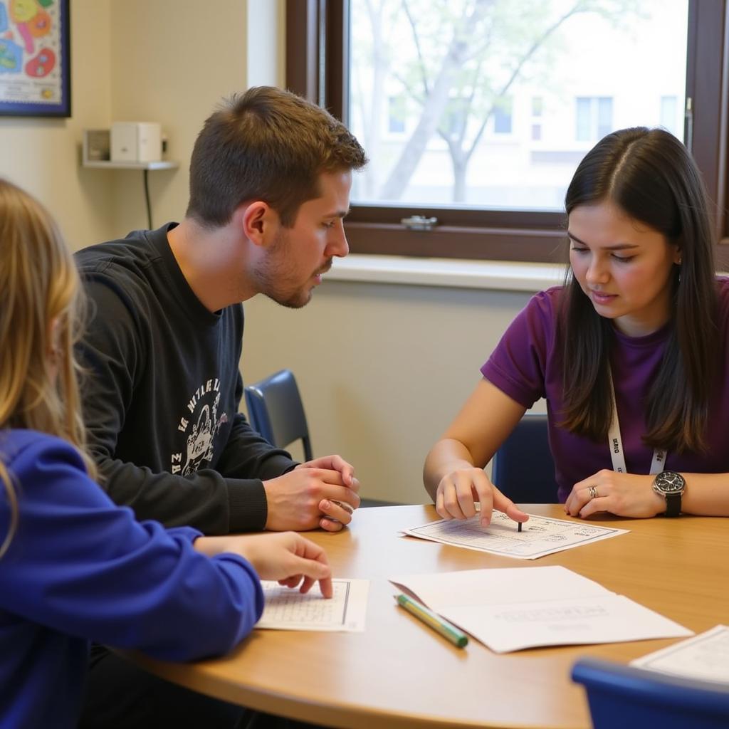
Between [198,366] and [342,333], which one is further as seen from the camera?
[342,333]

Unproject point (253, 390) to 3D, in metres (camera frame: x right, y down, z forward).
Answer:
(-0.27, 0.06, 2.51)

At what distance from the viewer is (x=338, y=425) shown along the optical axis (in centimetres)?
327

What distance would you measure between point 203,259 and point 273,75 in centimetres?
175

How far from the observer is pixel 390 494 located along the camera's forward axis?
3.24m

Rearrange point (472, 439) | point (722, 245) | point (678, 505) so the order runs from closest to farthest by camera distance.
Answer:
point (678, 505) → point (472, 439) → point (722, 245)

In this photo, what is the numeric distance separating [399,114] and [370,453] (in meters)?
1.13

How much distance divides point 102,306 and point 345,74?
2.09m

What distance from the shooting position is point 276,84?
335 centimetres

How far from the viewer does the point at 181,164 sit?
329 cm

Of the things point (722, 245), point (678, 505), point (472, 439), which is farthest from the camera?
point (722, 245)

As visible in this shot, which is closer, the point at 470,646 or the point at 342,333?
the point at 470,646

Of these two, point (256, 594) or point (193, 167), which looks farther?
point (193, 167)

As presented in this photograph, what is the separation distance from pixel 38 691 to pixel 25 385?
33 centimetres

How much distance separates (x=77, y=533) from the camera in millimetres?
1039

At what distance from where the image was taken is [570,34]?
10.3 feet

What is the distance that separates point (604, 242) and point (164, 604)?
43.8 inches

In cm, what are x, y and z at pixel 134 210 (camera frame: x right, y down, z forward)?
(-76, -51, 339)

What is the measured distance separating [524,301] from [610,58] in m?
0.81

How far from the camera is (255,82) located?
10.5ft

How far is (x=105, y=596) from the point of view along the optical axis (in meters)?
1.05

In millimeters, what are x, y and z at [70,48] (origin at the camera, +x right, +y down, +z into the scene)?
(-899, -967, 3125)

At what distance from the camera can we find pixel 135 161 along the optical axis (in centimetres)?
319
